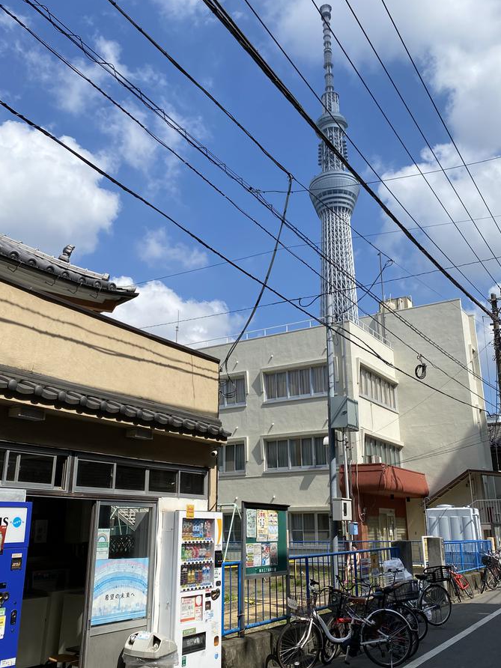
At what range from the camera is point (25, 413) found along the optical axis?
619cm

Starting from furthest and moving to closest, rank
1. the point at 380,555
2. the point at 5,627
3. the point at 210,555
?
1. the point at 380,555
2. the point at 210,555
3. the point at 5,627

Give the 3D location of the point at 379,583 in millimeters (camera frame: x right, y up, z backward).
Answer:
(2740, -5299, -12188)

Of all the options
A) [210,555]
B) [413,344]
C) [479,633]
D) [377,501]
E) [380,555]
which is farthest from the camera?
[413,344]

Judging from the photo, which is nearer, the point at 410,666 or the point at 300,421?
the point at 410,666

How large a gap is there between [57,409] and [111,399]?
992 mm

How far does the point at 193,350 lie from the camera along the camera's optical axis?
9.26 m

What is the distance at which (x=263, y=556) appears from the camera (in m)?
8.93

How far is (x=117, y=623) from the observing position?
6.78 metres

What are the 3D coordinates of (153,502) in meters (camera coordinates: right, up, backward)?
(-1.27, -2.20, -7.54)

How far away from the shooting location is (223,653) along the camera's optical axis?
7798 millimetres

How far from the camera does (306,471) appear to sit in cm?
2653

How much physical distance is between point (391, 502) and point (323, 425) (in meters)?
5.74

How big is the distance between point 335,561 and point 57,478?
20.2 feet

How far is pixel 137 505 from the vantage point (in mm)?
7349

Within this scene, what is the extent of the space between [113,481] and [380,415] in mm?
23532

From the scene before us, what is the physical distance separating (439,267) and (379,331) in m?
23.9

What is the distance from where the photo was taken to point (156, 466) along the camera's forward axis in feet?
25.8

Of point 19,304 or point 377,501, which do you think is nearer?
point 19,304

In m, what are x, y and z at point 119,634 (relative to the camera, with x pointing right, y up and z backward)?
(-1.53, -3.52, -6.77)

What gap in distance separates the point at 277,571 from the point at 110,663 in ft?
10.5

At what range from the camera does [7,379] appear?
18.9 ft

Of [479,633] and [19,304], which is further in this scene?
[479,633]
